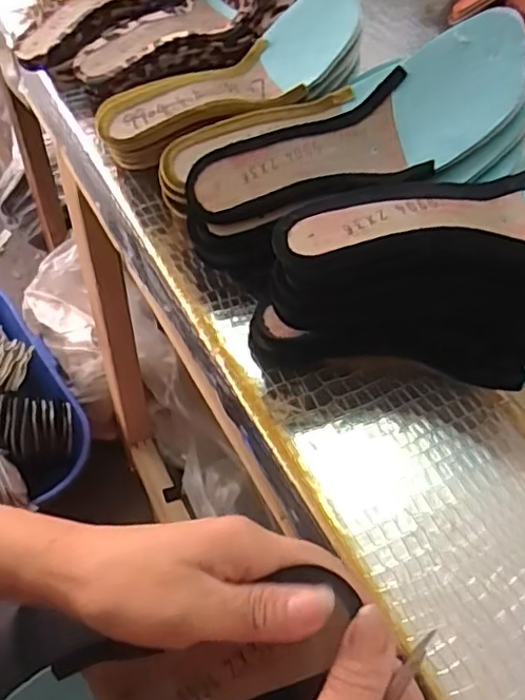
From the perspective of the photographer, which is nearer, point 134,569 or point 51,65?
point 134,569

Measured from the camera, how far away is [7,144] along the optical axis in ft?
5.083

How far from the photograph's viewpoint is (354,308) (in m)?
0.389

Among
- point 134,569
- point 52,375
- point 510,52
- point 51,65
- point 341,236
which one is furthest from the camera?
point 52,375

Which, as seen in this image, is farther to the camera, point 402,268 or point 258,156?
point 258,156

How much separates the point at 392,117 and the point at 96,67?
268 mm

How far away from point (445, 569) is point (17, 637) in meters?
0.281

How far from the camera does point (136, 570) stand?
0.851ft

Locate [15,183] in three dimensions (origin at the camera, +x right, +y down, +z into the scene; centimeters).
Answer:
(-46.7, -31.3, 118.6)

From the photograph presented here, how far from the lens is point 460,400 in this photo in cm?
41.5

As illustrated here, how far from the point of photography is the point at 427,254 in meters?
0.360

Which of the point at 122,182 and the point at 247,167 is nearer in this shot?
the point at 247,167

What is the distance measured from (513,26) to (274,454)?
30.2 centimetres

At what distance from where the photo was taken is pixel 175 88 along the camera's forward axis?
0.502 meters

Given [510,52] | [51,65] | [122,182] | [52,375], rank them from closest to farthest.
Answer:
[510,52]
[122,182]
[51,65]
[52,375]

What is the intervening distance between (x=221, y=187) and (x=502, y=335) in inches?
8.11

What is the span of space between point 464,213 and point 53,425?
2.574 feet

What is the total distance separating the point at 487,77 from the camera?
0.412 metres

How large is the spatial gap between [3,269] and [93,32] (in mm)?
970

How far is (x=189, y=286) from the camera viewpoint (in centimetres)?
45.2

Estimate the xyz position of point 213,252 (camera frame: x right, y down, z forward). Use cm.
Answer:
(-3.4, -6.8, 44.1)

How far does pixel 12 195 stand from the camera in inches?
46.51

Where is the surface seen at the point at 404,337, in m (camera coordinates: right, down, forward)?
(0.088, -0.007, 0.399)
